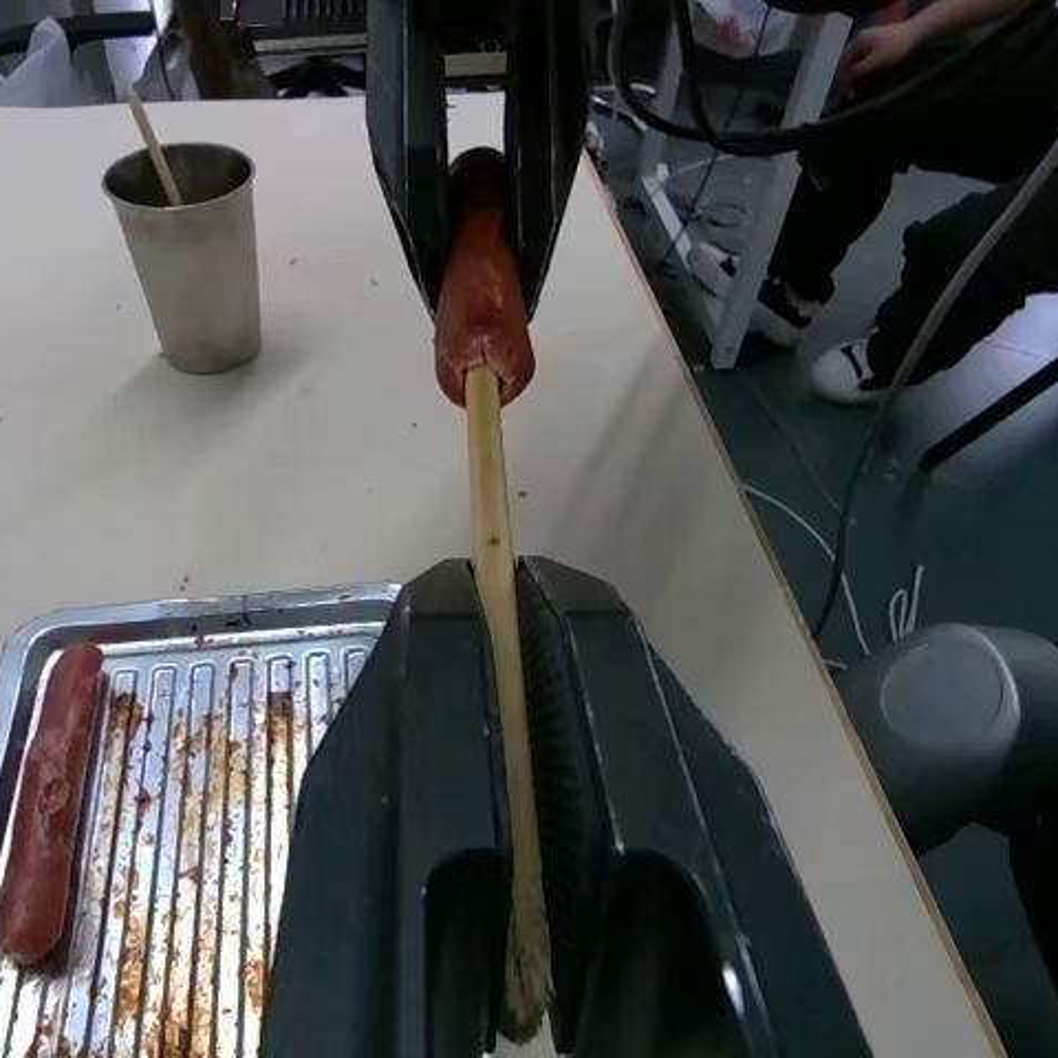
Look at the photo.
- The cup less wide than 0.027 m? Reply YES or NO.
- NO
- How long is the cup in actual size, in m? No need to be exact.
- around 0.10 m
